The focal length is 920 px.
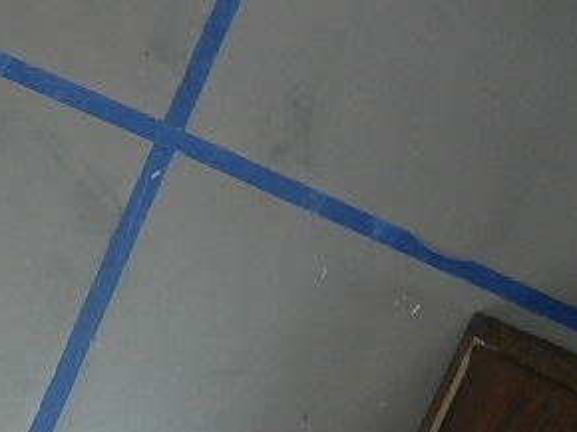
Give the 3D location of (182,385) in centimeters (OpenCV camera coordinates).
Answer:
(-4.8, 7.7, 41.3)

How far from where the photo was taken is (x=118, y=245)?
1.315ft

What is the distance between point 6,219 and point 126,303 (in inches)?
2.54

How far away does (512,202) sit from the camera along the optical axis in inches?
17.09

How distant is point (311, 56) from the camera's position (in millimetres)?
410

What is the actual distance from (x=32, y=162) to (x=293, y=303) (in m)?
0.132

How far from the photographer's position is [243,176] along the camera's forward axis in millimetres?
409

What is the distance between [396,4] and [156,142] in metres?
0.122

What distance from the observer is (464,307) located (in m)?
0.435

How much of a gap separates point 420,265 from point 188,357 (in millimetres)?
113

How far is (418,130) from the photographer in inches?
16.64

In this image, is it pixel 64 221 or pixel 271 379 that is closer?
pixel 64 221

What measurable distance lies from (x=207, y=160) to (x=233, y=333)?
7.9 centimetres

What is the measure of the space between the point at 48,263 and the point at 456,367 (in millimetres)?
189

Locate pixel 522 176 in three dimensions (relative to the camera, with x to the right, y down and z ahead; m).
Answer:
(0.104, -0.018, 0.434)

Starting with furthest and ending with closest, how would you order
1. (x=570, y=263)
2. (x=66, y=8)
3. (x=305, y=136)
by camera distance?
(x=570, y=263)
(x=305, y=136)
(x=66, y=8)

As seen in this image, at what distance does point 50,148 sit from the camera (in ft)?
1.284

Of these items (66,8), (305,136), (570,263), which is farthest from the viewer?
(570,263)

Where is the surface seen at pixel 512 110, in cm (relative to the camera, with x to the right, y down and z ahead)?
(9.9, -4.7, 43.0)

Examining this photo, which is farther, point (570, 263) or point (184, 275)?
point (570, 263)

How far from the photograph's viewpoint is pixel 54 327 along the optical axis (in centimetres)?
39.9

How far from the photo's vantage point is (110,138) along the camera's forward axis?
39.6 cm

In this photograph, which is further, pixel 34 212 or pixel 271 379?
pixel 271 379
